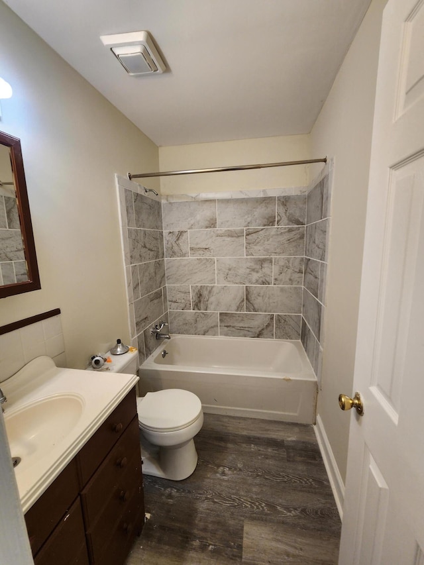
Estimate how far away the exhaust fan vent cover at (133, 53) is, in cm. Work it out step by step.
Endpoints: (100, 36), (167, 71)
Real size ≈ 38.6 cm
Apparent size = sqrt((167 - 100)^2 + (71 - 36)^2) = 76 px
Focal length ≈ 240 px
Distance from the camera = focal length * real size / apparent size = 240 * 38.6 / 76 = 121.9 cm
